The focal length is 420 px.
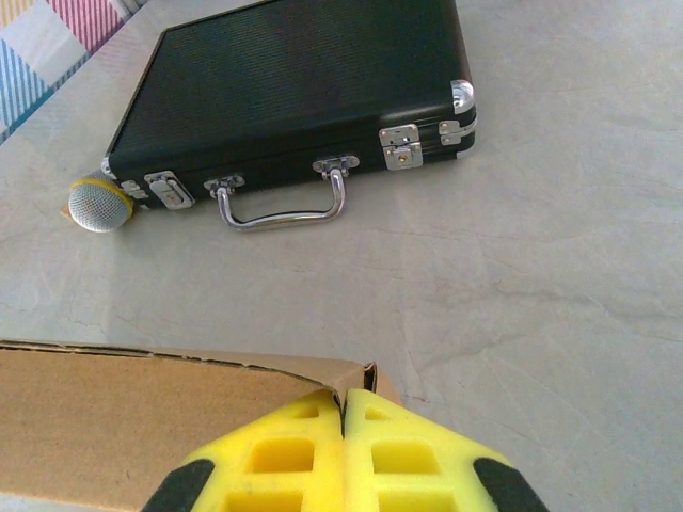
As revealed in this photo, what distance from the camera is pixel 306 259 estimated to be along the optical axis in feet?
1.03

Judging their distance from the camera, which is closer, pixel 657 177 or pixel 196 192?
pixel 657 177

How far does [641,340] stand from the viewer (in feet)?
0.73

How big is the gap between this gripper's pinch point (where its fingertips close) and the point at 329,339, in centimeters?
18.3

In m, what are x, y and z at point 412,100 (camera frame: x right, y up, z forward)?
(0.050, 0.104, 0.277)

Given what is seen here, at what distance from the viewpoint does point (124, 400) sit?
4.28 inches

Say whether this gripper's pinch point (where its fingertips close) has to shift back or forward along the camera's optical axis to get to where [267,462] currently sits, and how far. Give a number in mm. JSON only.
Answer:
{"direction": "back", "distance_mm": 21}

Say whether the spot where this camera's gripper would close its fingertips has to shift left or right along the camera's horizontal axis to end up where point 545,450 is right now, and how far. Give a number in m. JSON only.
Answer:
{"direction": "right", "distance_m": 0.104}

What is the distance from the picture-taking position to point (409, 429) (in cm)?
7.3

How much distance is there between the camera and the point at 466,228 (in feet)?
0.95

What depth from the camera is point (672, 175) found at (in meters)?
0.27

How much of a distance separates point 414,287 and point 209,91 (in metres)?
0.24

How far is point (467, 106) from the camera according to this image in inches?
10.78

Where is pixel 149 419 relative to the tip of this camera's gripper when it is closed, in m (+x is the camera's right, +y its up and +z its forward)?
(-0.049, -0.006, 0.014)

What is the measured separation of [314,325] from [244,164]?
13.7cm

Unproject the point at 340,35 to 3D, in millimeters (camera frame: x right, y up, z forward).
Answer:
(4, 180, 338)

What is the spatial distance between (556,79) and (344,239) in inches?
8.65

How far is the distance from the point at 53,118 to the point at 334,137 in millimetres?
463

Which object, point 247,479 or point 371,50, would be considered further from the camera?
point 371,50

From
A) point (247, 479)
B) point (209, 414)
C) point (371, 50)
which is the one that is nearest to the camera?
point (247, 479)

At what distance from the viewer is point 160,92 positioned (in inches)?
14.67

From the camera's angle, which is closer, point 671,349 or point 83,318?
point 671,349

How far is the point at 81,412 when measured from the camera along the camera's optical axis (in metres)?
0.11

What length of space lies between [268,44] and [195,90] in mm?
75

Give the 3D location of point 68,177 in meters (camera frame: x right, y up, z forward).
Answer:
(-0.300, 0.090, 0.465)

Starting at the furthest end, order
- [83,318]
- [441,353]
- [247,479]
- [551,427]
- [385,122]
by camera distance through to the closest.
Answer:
[83,318]
[385,122]
[441,353]
[551,427]
[247,479]

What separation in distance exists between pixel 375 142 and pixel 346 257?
8.5 cm
